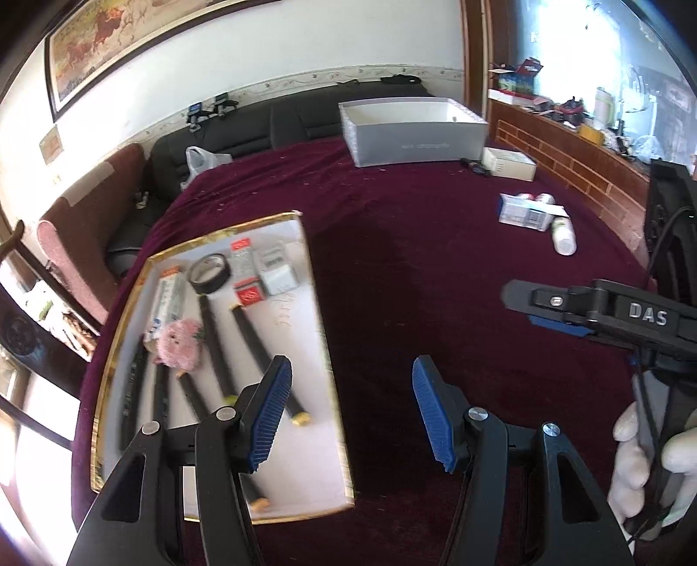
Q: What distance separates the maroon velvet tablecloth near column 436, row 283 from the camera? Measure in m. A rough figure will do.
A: About 0.27 m
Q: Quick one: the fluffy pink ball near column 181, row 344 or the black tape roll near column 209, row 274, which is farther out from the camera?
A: The black tape roll
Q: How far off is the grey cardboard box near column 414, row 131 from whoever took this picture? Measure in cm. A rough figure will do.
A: About 43 cm
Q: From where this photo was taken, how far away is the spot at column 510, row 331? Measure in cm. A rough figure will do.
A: About 22 cm
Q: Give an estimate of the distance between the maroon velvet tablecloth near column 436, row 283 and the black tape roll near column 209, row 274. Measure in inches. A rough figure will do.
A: About 11 in
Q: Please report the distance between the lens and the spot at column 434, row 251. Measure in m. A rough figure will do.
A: About 0.30 m
